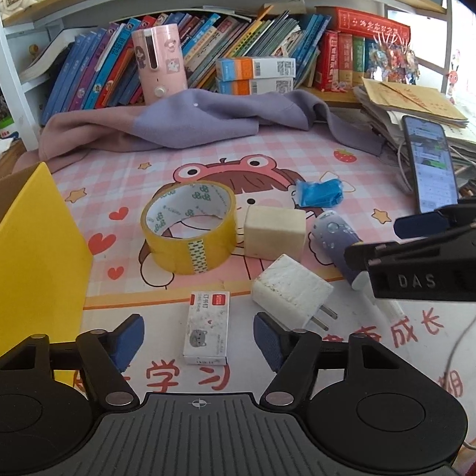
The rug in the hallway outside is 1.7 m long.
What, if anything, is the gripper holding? Nothing
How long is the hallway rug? The hallway rug is 1.7 m long.
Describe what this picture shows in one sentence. A black gripper faces a desk with a pink-and-white cartoon cover, holding a roll of yellow tape, a small white box, a white plug adapter and a pale block, with a row of books behind.
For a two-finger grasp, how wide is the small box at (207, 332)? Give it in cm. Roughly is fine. 3 centimeters.
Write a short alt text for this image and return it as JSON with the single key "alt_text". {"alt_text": "Black gripper over a cluttered desk with tape, a plug adapter and a small box, with books at the back"}
